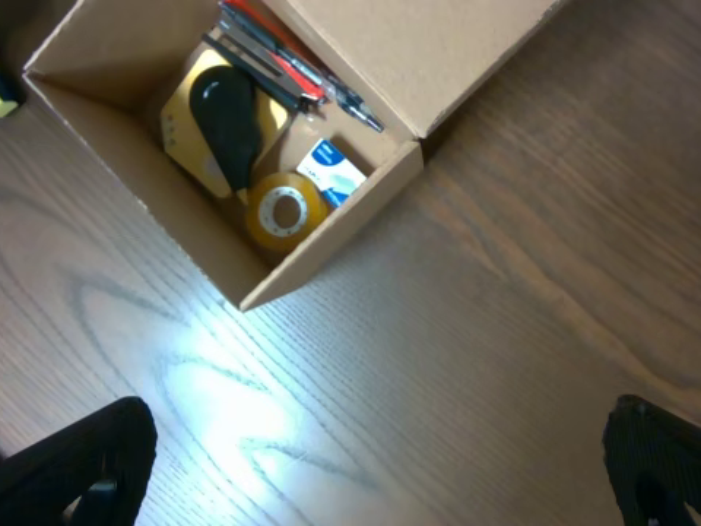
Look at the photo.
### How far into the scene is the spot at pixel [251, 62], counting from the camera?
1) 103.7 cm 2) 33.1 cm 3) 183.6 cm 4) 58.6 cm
2)

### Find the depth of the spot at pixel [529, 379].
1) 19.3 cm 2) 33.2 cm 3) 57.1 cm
2)

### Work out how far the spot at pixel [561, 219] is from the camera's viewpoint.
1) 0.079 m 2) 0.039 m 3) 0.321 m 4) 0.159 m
3)

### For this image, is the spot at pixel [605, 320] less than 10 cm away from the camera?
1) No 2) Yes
1)

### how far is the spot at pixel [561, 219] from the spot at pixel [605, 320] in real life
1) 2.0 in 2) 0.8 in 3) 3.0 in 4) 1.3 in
3)

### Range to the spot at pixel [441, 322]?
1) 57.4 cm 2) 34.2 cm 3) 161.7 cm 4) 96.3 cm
2)

